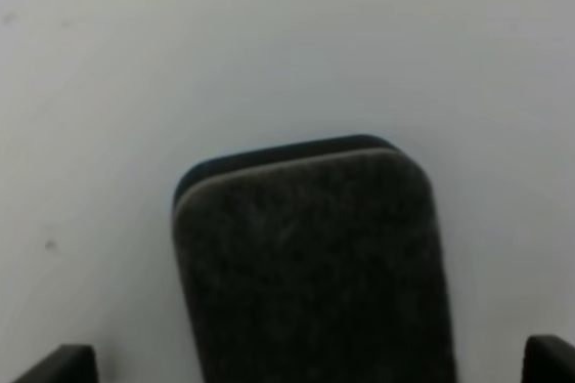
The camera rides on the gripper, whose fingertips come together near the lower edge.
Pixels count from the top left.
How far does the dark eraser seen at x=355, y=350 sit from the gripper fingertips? 0.4 inches
